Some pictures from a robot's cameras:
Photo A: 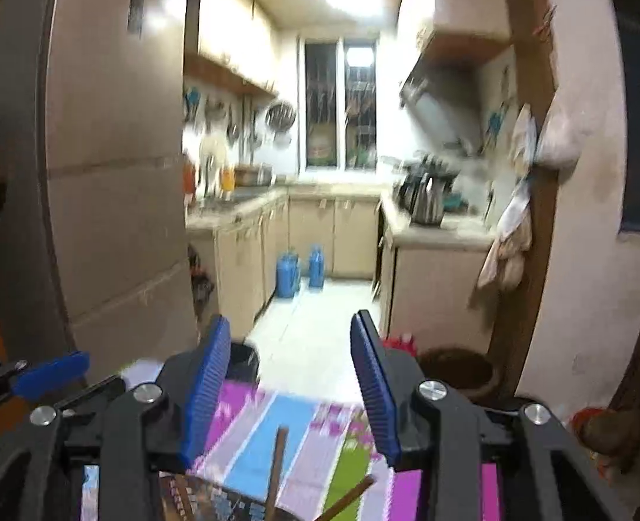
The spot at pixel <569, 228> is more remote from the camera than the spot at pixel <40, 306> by 1.3 feet.
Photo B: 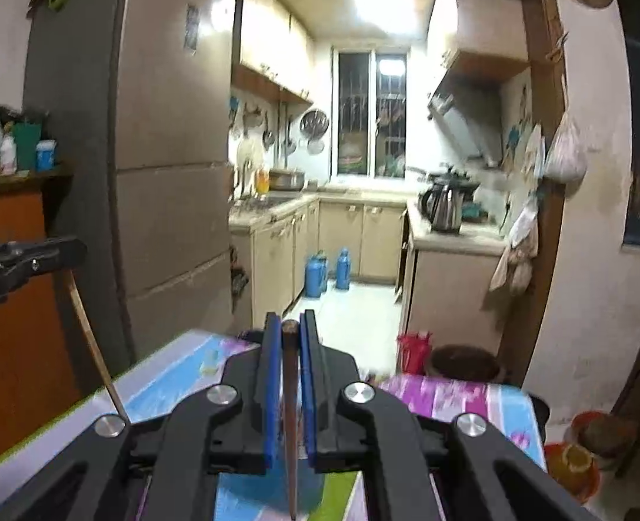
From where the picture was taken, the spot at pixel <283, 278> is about 7.8 feet away.
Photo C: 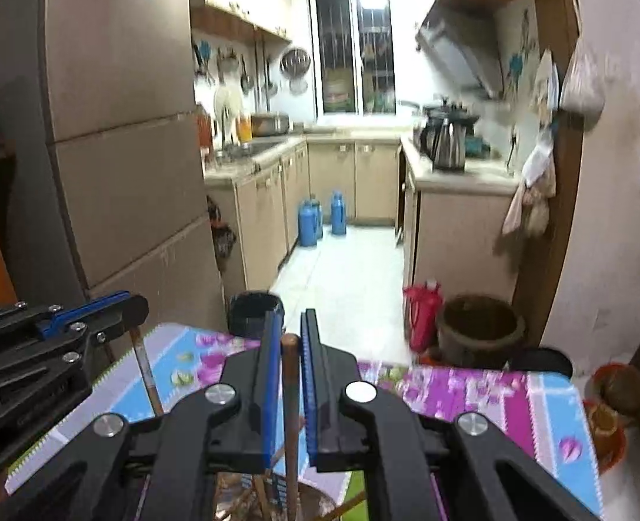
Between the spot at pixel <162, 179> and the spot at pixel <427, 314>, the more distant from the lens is the spot at pixel <427, 314>.
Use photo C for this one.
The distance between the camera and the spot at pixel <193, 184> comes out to 3.6 feet.
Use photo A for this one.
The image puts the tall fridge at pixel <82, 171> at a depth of 2.3 feet.
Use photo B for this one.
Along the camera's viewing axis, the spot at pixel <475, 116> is 6.4 feet out.
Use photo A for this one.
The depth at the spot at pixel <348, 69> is 10.3 feet.
